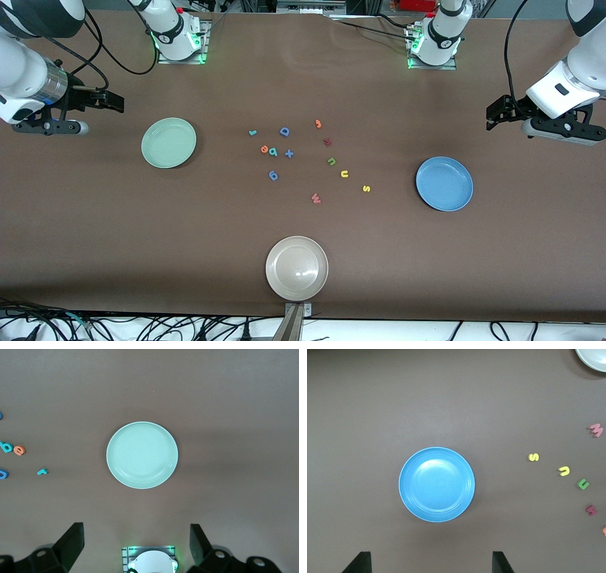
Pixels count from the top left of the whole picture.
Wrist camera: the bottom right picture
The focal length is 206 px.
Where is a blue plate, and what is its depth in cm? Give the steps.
Pixel: (437, 484)
Edges: (399, 484), (474, 484)
Span in pixels = 474 - 399 = 75 px
Real span ≈ 19.7 cm
Depth = focal length * real span / span in pixels = 206 * 19.7 / 75 = 54.1 cm
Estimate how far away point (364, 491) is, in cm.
56.1
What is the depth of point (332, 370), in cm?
53.2
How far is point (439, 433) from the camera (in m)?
0.545
